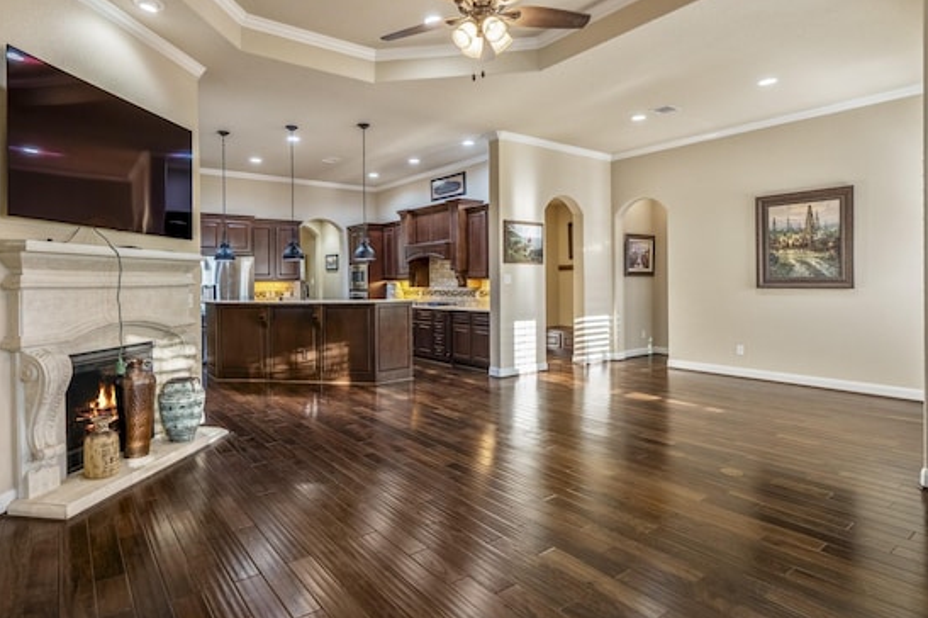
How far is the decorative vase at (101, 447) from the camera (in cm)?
316.6
